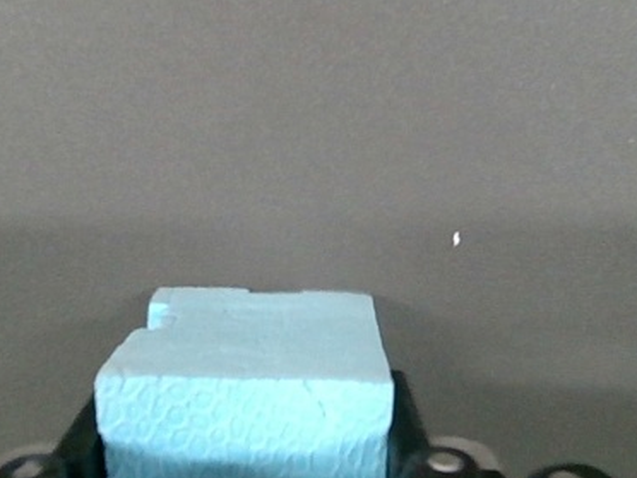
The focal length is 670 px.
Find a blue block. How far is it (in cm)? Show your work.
Location: (245, 406)
Edges: (101, 436), (386, 436)
Size in the image = 386 - 101 = 285 px
Real size ≈ 5.4 cm
Depth = focal length × real size / size in the image = 670 × 5.4 / 285 = 12.7 cm
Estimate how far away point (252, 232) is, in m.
0.179
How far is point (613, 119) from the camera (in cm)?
17.0
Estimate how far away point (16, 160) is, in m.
0.179
